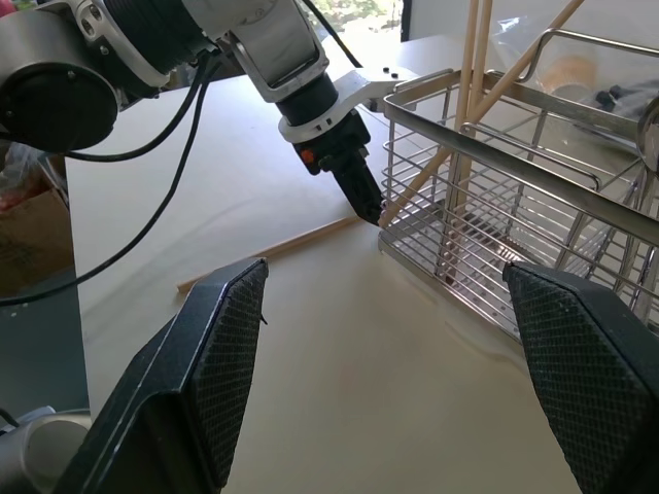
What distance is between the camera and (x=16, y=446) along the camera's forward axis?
33.9cm

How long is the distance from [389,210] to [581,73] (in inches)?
17.57

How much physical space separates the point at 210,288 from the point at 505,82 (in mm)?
267

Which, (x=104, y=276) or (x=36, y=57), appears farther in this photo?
(x=104, y=276)

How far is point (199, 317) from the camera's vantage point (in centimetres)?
7.0

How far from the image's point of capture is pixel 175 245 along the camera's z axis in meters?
0.379

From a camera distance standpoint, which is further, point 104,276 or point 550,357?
point 104,276

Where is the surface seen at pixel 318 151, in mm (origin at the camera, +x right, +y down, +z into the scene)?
(-4, -79, 336)

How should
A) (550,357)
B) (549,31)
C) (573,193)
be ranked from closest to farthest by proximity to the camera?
(550,357), (573,193), (549,31)

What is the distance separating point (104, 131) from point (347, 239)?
21.5 cm

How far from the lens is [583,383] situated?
0.069 m

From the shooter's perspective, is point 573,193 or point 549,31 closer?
point 573,193

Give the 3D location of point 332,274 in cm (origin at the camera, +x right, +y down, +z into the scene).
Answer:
(0.7, 2.3, 34.9)

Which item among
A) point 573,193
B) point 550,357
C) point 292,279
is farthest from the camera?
point 292,279

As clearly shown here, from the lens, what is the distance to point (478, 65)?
0.262 meters

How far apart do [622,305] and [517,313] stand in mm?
28

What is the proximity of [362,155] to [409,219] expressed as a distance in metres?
0.072

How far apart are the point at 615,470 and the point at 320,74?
28.8cm

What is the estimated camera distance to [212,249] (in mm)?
375

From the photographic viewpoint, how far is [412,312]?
1.042ft

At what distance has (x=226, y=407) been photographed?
0.230ft

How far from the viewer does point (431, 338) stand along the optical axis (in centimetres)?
30.0

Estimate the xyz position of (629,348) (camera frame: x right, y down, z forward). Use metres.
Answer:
(0.047, 0.016, 0.062)
